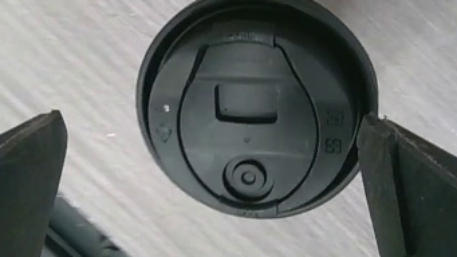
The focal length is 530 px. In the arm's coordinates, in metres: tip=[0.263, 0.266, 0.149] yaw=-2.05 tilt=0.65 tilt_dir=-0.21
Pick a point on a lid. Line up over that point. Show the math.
Lid: at (256, 89)
Going straight down, the gripper lands at: (229, 102)
Offset right in the picture ≈ 0.008 m
Offset up in the picture ≈ 0.005 m
Picture right, in the arm's axes = (cos(yaw), sin(yaw)) = (cos(-2.05), sin(-2.05)) = (-0.461, -0.887)
Picture up, in the arm's axes = (-sin(yaw), cos(yaw)) = (0.887, -0.461)
Move = offset right × picture right + offset up × picture up = 0.008 × (-0.461, -0.887) + 0.005 × (0.887, -0.461) = (0.001, -0.009) m
Target = tip + move = (0.263, 0.266) + (0.001, -0.009) = (0.264, 0.257) m
Length of the move = √(0.001² + (-0.009)²) = 0.009 m
Lined up before the move (within 0.02 m)? 0.009 < 0.02, so yes
